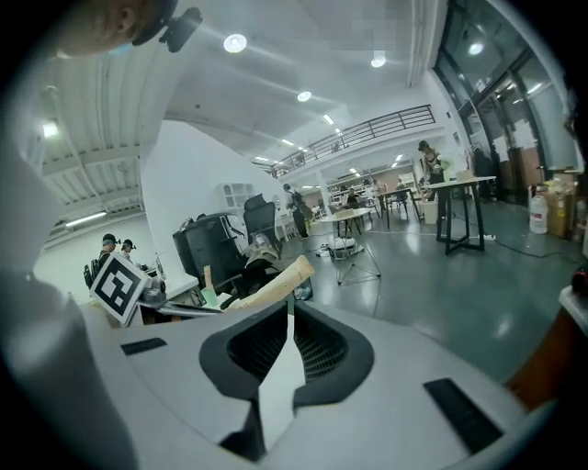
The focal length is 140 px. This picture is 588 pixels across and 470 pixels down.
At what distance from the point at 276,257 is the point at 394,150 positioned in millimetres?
6805

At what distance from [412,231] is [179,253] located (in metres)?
3.912

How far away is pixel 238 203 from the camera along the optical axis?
11.362 feet

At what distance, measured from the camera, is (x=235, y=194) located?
3.429 m

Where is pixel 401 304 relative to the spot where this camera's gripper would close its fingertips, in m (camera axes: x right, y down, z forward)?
(0.855, 0.495, 0.725)

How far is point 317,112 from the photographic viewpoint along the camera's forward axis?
5497 mm

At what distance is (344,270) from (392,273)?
580 mm

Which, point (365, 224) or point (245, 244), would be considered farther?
point (365, 224)

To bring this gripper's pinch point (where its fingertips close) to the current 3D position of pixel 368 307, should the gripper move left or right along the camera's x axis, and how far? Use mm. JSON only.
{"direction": "right", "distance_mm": 631}

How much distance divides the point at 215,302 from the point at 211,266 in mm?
1100

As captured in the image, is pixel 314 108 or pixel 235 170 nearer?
pixel 235 170

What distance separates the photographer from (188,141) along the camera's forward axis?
2.647 metres

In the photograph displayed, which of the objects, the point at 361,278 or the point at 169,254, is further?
the point at 169,254

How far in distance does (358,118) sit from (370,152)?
2.030 meters

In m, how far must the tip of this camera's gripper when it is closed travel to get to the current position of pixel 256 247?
1.502

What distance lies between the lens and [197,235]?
5.256ft

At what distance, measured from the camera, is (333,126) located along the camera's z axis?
19.555 feet

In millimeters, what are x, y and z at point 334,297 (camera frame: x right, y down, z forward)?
(415, 609, 1201)

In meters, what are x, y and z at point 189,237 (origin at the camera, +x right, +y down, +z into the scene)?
(-1.429, 0.058, 1.712)

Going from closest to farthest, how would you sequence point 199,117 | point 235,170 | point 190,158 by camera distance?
point 190,158, point 235,170, point 199,117

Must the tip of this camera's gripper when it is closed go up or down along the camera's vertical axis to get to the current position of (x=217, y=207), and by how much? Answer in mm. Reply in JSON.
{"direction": "up", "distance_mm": 680}

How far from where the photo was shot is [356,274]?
4.786 feet

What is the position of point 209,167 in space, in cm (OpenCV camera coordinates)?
(-208.7, -168.3, 305.6)

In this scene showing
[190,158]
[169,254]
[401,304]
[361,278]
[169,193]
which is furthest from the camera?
[190,158]

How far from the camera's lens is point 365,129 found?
5.098 metres

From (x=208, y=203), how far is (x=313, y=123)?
681.0 cm

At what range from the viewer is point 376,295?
1.039 metres
